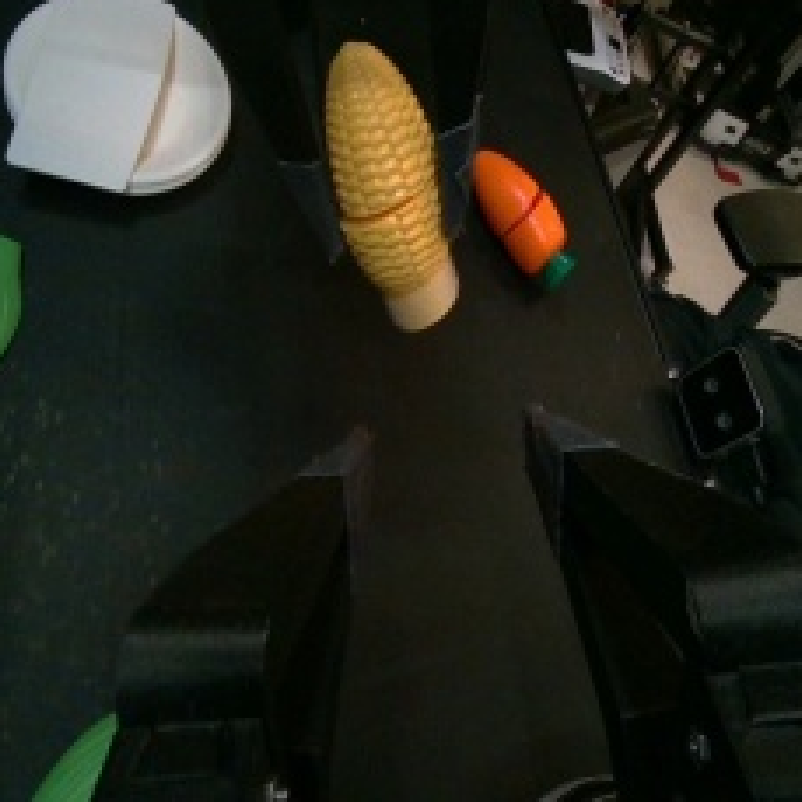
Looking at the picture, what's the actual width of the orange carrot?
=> approximately 3.9 cm
